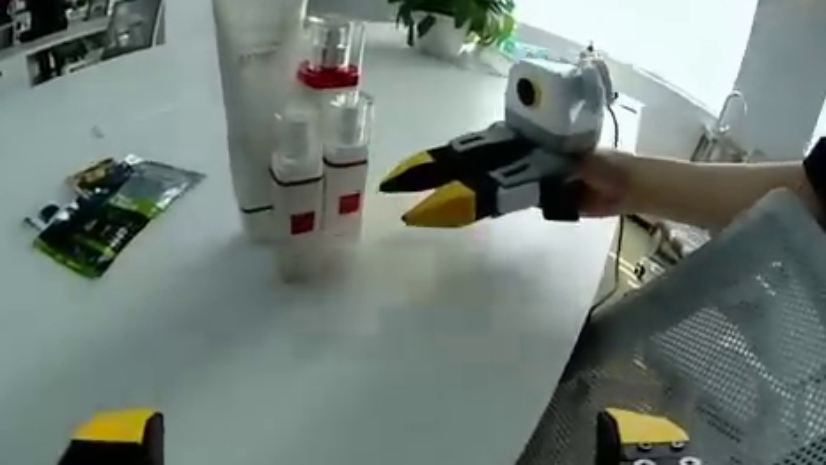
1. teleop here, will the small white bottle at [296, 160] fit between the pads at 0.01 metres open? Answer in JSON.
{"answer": false}
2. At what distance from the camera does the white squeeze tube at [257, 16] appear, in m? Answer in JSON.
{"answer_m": 0.177}
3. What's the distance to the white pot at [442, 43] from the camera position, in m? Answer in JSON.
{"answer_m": 0.908}
